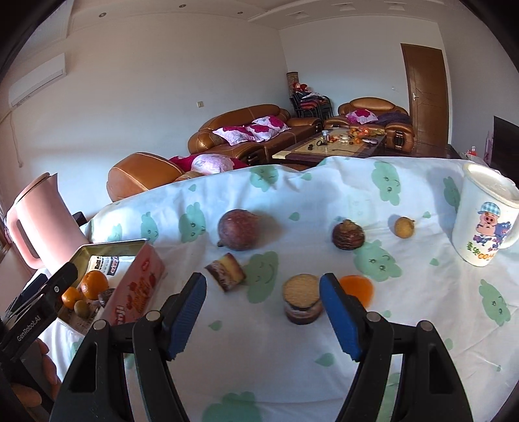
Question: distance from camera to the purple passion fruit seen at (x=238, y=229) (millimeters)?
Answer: 220

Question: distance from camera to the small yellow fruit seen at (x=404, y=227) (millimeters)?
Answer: 190

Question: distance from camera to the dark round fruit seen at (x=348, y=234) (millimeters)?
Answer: 200

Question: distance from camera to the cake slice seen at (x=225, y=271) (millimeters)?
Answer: 182

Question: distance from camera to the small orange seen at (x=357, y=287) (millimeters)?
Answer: 135

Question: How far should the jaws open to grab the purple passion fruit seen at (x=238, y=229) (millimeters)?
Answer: 49

